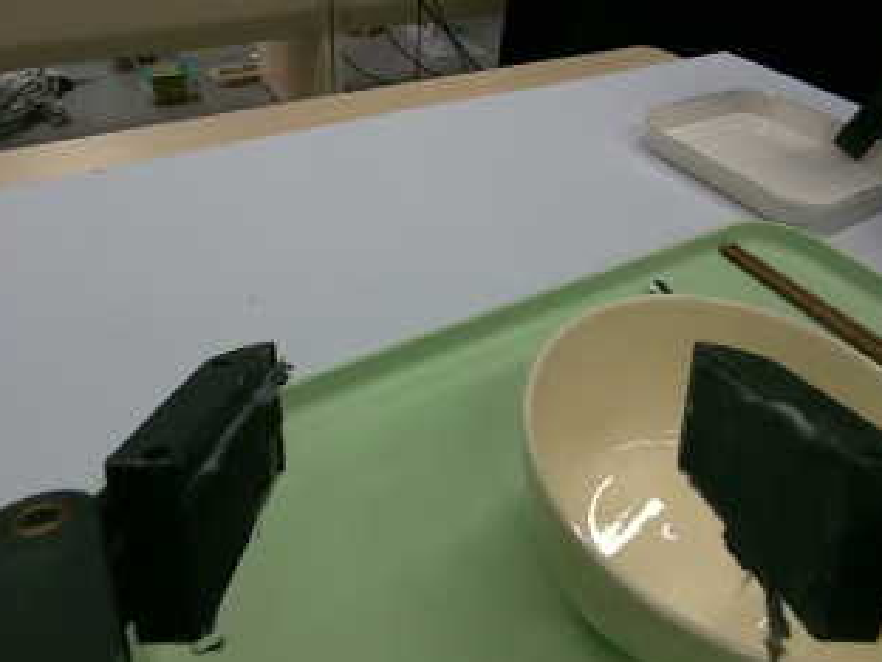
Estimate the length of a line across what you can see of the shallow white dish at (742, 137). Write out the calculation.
Physical size: about 15.5 cm
Edge pixels: (662, 108), (874, 200)
Size in pixels = sqrt((874 - 662)^2 + (200 - 108)^2) = 231 px
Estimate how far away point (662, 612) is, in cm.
13.1
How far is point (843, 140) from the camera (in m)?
0.447
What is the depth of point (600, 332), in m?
0.203
